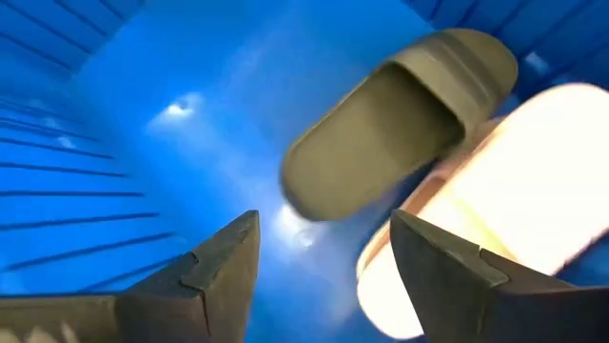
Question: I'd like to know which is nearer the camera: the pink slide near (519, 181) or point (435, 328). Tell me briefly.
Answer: That would be point (435, 328).

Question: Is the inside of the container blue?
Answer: Yes, it is blue.

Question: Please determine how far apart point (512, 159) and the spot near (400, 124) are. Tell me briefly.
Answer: They're about 8.1 cm apart.

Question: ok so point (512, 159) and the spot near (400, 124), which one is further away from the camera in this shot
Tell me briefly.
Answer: Looks like the spot near (400, 124).

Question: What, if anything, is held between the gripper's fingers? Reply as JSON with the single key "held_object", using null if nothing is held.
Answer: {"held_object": null}

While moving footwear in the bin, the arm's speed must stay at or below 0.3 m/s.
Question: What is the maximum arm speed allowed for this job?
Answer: 0.3 m/s

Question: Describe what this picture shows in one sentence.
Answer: A gripper with two dark fingers reaches into a blue plastic bin containing a dark olive slide sandal and a pale, pinkish-cream one.

